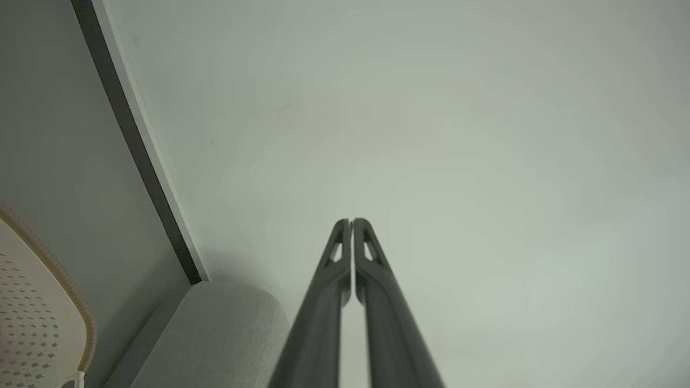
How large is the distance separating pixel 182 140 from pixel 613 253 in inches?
47.76

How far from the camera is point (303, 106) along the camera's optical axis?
551 millimetres

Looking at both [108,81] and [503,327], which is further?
[503,327]

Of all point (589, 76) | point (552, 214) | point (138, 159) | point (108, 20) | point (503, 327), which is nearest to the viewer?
point (108, 20)

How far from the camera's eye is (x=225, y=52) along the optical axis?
1.632ft

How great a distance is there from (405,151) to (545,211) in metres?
0.418

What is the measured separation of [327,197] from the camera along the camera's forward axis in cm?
66.9

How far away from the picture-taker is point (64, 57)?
44.0cm

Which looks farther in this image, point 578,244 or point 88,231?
point 578,244

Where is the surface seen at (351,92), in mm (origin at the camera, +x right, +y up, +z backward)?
(12, 231, -536)

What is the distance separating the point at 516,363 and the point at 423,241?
2.722ft

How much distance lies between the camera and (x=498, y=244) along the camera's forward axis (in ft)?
2.427

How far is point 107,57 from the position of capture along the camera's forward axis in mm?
491

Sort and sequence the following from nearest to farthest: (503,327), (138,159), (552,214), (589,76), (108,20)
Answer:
(108,20) < (589,76) < (138,159) < (552,214) < (503,327)

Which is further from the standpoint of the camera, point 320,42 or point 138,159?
point 138,159

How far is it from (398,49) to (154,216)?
0.711m

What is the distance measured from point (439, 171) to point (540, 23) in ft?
1.086

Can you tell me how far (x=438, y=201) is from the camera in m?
0.671

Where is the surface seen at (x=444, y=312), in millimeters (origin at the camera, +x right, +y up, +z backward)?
(346, -370, -907)

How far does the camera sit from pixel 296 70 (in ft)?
1.689

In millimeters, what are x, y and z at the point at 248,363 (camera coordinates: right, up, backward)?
(-197, -324, -531)

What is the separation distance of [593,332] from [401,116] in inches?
45.26

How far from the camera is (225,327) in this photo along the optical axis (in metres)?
0.574
